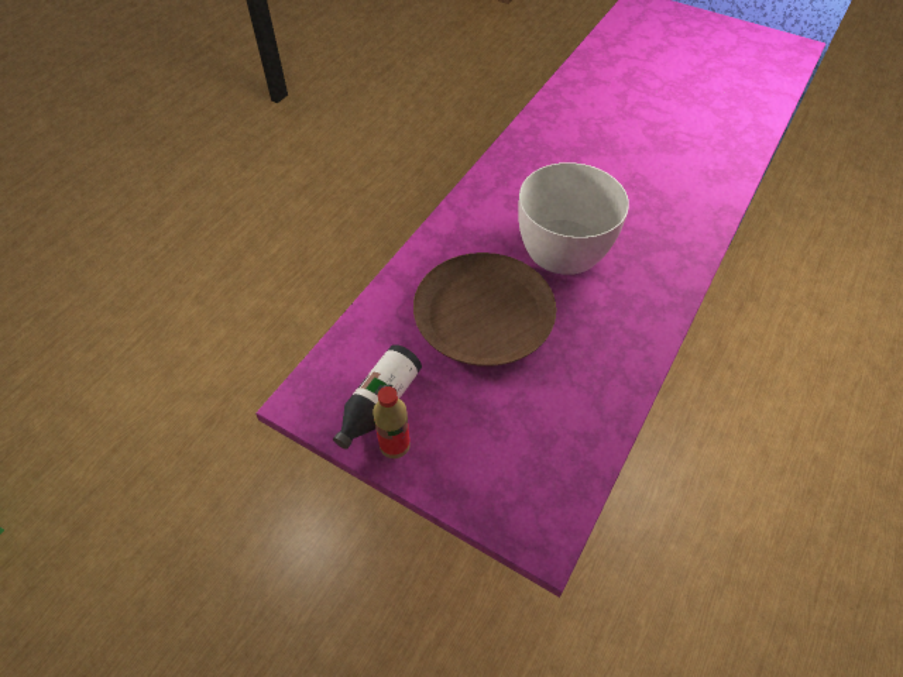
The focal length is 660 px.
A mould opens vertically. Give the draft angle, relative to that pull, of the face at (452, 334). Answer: 90°
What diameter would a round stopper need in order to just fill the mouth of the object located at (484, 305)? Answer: 27.7 centimeters
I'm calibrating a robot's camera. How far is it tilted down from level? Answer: 54°
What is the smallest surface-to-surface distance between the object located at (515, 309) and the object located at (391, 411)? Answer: 16.3 centimeters
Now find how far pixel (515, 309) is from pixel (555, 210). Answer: 28.4 centimeters
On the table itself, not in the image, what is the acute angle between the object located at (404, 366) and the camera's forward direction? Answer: 30°
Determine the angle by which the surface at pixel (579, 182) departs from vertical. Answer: 6°
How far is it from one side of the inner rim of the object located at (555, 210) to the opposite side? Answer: 21.2 centimeters
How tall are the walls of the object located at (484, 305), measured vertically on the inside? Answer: 2.4 centimeters
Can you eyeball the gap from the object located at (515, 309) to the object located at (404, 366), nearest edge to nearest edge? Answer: 4.8 centimeters
